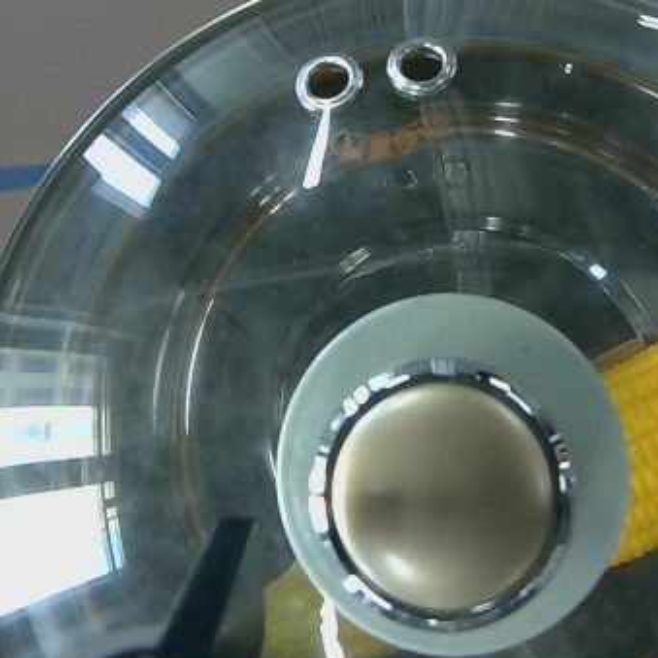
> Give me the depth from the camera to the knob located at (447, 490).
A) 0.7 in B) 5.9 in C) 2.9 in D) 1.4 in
B
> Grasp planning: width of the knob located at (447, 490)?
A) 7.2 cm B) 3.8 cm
B
